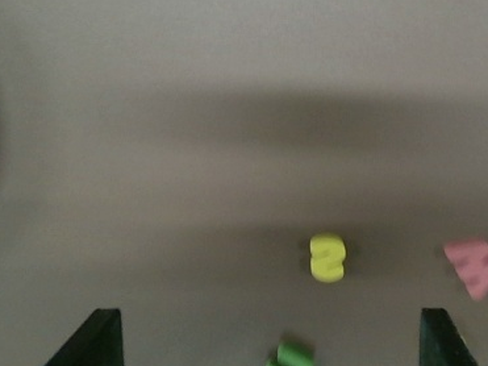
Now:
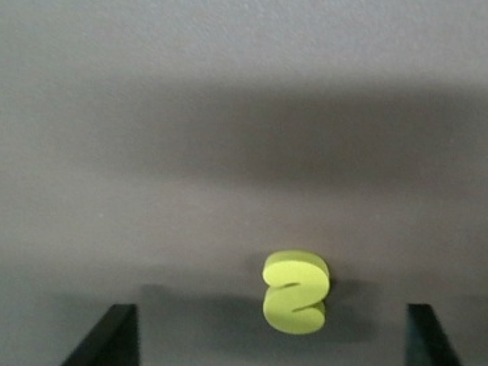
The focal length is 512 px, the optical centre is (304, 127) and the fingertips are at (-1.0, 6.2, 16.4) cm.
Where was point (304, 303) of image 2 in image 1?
[333, 265]
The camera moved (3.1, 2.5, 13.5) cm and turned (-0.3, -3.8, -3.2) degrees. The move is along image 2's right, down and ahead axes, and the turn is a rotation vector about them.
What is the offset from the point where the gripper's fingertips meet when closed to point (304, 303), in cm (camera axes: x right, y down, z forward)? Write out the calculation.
Same point in image 1: (333, 265)
Lens distortion: small
Without the rotation = (333, 265) rotated by (0.3, 3.8, 3.2) degrees = (359, 265)
Disparity in x = 359 - 304 = 55 px
Pixels from centre = 359 - 304 = 55 px
Depth = (focal length * move right - pixels from centre * move ahead) / disparity = (512 * 3.1 - 55 * 13.5) / 55 = (1587.2 - 742.5) / 55 = 844.7 / 55 = 15.4 cm
Right of the camera = (x - centre x) * depth / focal length = (304 - 304) * 15.4 / 512 = 0.0 cm
Down from the camera = (y - centre y) * depth / focal length = (303 - 127) * 15.4 / 512 = 5.3 cm
From the fingertips = (right, down, depth) - fingertips = (0.0, 5.3, 15.4) - (-1.0, 6.2, 16.4) = (1.0, -0.9, -1.0) cm
Between the fingers? yes
